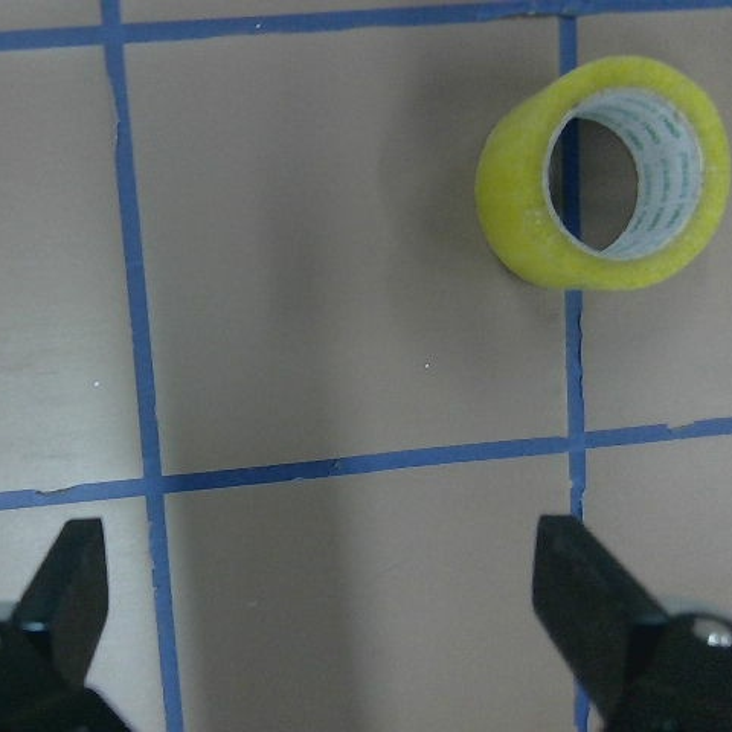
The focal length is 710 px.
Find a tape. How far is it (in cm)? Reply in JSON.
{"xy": [667, 121], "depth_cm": 35.0}
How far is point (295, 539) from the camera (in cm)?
40.1
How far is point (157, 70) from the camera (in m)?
0.370
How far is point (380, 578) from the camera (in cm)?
40.7
